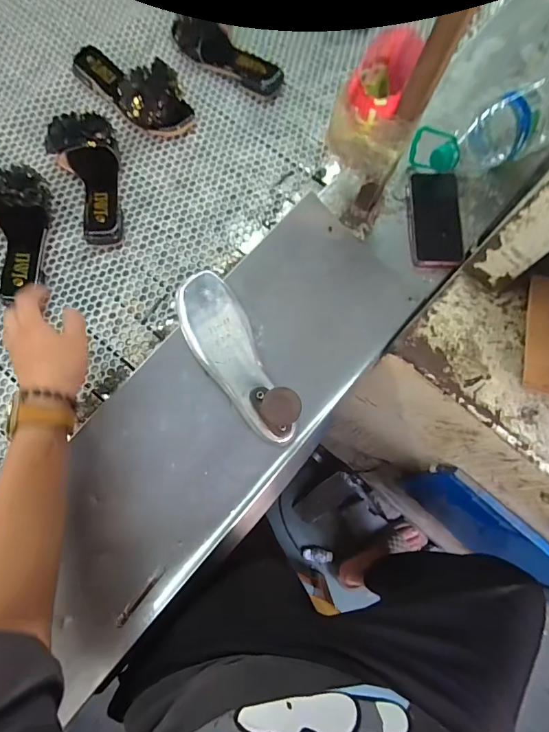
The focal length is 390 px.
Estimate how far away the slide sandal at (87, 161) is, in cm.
62.5
